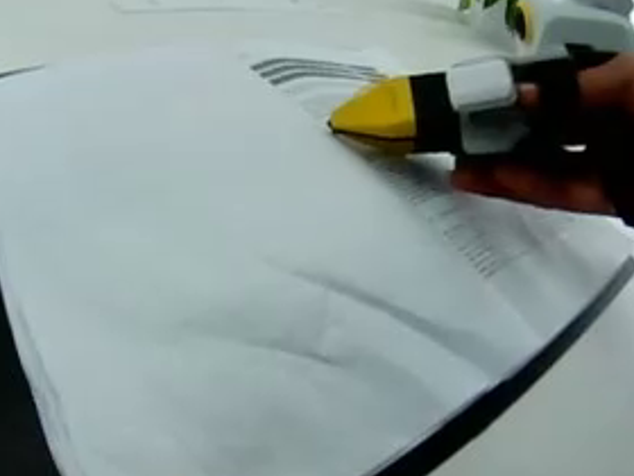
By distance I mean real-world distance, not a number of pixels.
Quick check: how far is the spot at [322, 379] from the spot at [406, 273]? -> Approx. 6.9 centimeters.
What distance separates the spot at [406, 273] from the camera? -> Approx. 20.0 centimeters.
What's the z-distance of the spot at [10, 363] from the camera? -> Approx. 12.3 centimeters.
